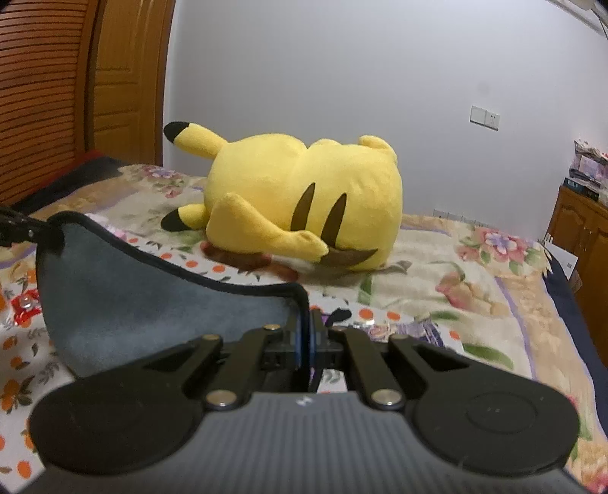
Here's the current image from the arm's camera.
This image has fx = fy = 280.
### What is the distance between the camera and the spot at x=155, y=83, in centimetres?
144.1 cm

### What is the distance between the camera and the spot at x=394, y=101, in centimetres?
127.3 cm

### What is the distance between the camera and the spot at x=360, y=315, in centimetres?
38.5 cm

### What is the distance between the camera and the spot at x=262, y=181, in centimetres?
47.4 cm

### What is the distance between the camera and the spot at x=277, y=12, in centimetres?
119.1 cm

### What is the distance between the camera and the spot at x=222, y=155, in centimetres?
50.7 cm

